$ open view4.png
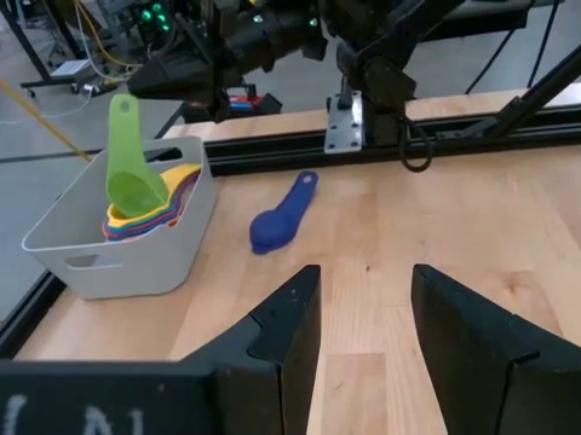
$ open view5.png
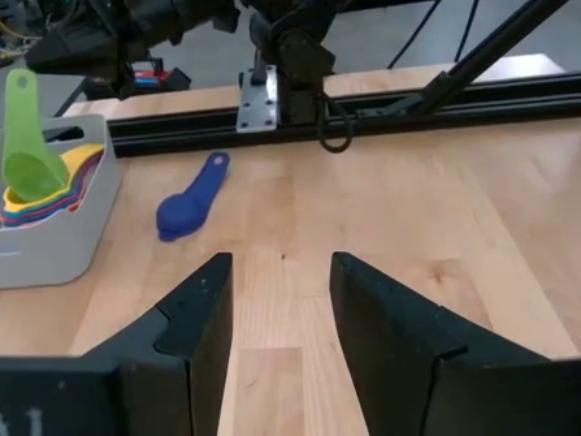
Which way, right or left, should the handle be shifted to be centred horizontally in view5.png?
right
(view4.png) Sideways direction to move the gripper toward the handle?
left
